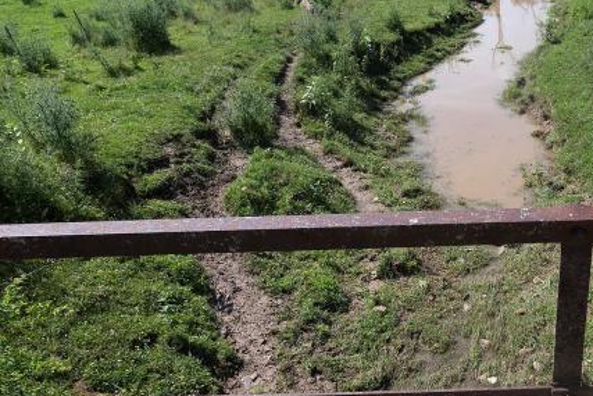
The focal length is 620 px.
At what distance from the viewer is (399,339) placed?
22.6 ft

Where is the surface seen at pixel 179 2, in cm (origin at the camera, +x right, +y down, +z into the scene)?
(-350, -628, 2196)

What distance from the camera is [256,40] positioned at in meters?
17.7

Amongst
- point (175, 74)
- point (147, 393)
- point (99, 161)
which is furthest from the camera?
point (175, 74)

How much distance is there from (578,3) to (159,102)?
56.7ft

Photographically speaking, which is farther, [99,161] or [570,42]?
[570,42]

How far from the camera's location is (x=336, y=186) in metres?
10.6

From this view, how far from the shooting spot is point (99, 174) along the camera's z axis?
999cm

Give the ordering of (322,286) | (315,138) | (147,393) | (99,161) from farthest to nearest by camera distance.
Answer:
(315,138)
(99,161)
(322,286)
(147,393)

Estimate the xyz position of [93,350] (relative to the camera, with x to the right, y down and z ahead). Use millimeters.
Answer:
(-1889, 1503, 6641)

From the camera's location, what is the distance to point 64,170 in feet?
31.8

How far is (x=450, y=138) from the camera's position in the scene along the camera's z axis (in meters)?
12.9

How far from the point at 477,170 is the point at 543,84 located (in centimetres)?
493

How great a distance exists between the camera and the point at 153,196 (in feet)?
33.1

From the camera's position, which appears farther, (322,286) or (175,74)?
(175,74)

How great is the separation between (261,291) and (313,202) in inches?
91.1

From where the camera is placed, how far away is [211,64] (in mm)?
15581

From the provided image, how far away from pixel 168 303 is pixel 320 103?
6791mm

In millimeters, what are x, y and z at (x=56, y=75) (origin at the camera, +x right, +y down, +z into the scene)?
(-5000, -2626, 15410)

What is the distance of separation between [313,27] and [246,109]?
5724mm

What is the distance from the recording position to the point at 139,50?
17553mm

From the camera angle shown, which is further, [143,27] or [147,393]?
[143,27]

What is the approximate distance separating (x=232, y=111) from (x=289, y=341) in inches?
240
